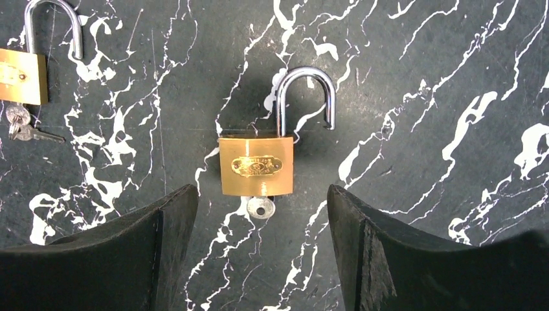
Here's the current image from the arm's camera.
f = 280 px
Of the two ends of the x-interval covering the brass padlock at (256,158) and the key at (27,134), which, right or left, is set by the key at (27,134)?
left
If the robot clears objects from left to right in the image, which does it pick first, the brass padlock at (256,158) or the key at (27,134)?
the key
